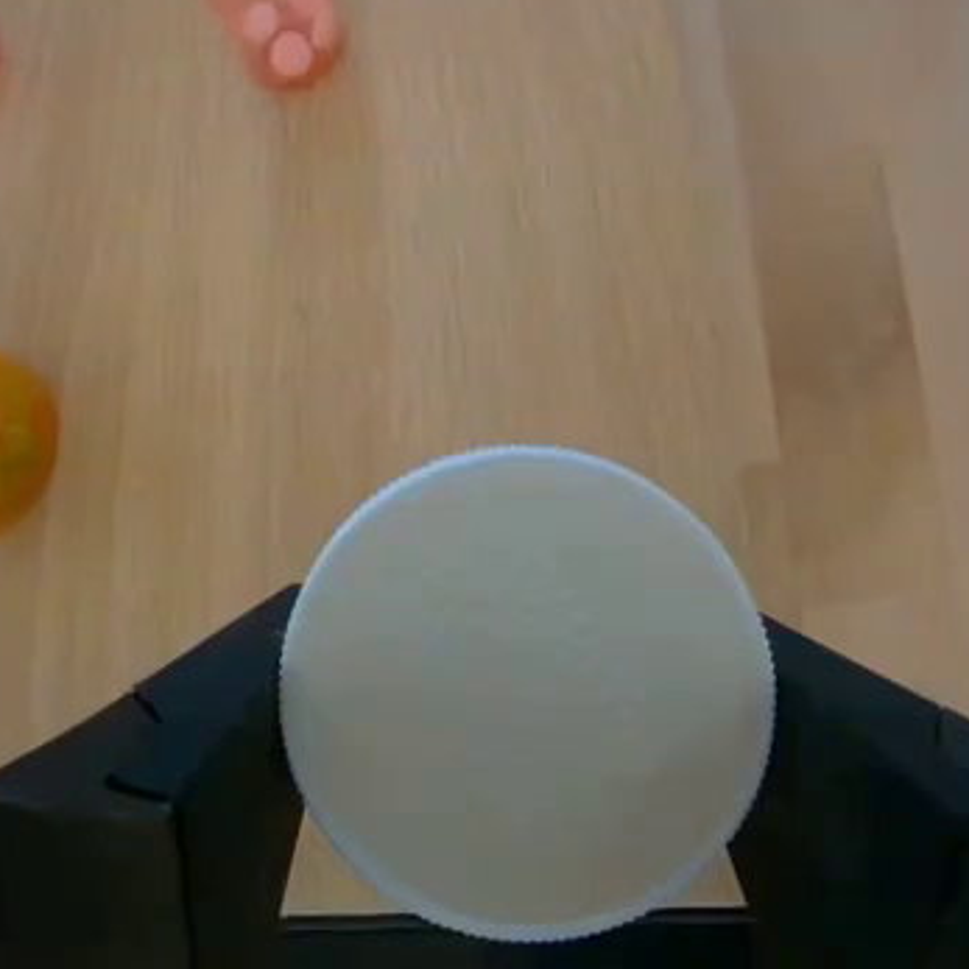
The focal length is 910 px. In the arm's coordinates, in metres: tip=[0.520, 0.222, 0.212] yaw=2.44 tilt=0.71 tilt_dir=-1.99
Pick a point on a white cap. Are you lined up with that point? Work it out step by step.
White cap: at (526, 693)
Where the gripper would land, going straight down: (512, 634)
Gap right in the picture ≈ 0.005 m
Gap up in the picture ≈ -0.009 m
Picture right, in the arm's axes = (cos(yaw), sin(yaw)) = (cos(2.44), sin(2.44)) = (-0.764, 0.645)
Picture up, in the arm's axes = (-sin(yaw), cos(yaw)) = (-0.645, -0.764)
Move = gap right × picture right + gap up × picture up = 0.005 × (-0.764, 0.645) + (-0.009) × (-0.645, -0.764) = (0.002, 0.010) m
Target = tip + move = (0.520, 0.222) + (0.002, 0.010) = (0.522, 0.232) m
Length of the move = √(0.002² + 0.010²) = 0.010 m
Lined up (within 0.02 m)? 0.010 < 0.02, so yes
